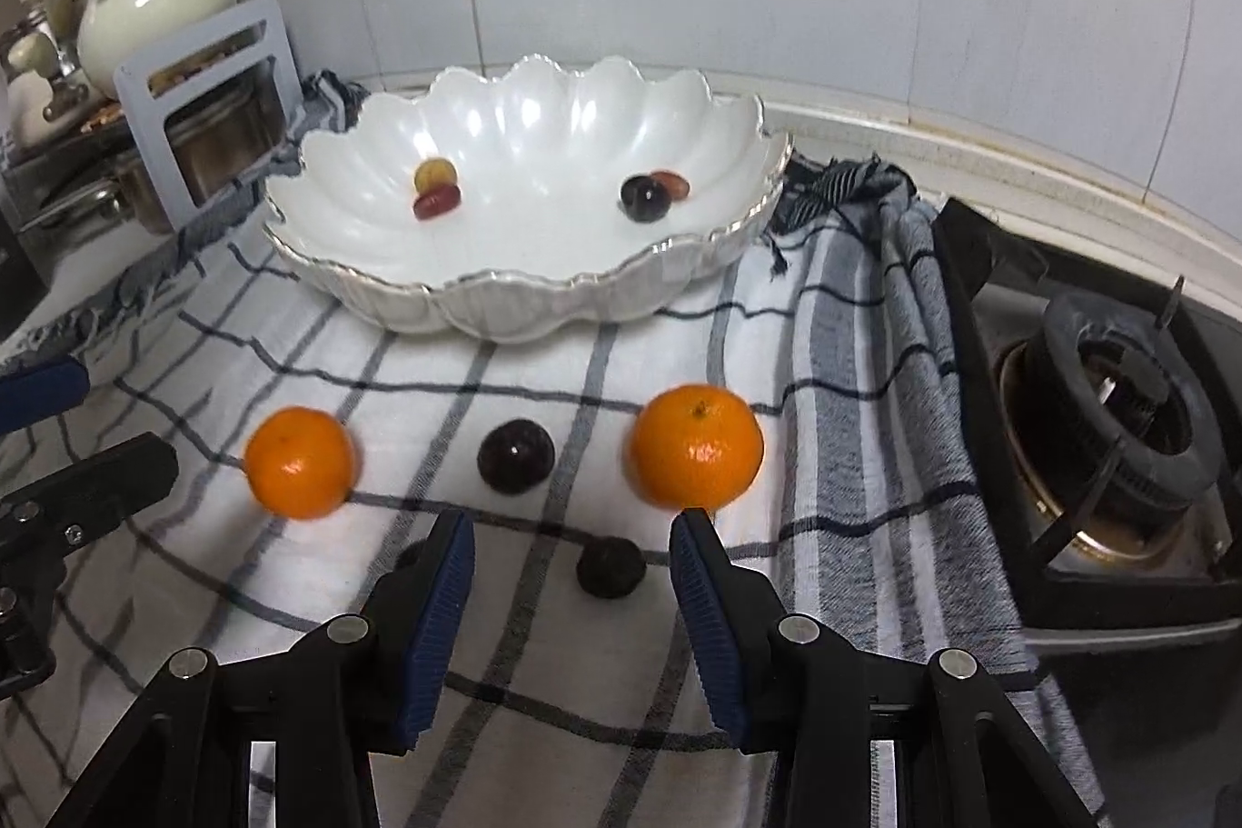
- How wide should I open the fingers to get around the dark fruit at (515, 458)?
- 2.8 centimeters
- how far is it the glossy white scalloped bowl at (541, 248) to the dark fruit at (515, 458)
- 14.7 centimeters
